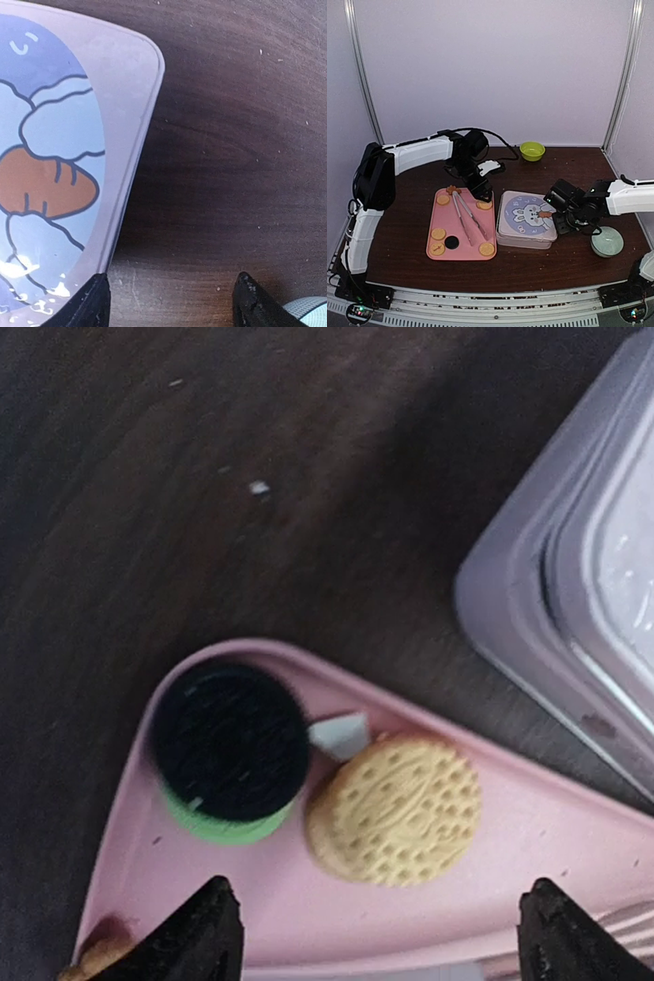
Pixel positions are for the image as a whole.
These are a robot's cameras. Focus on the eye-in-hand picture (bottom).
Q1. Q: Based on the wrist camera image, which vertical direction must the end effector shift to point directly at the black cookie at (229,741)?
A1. up

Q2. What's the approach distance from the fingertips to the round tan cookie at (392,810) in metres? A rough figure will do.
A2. 0.04

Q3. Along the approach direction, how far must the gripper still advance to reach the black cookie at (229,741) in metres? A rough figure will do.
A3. 0.04

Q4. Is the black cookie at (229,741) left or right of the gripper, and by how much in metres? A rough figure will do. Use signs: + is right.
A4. -0.04

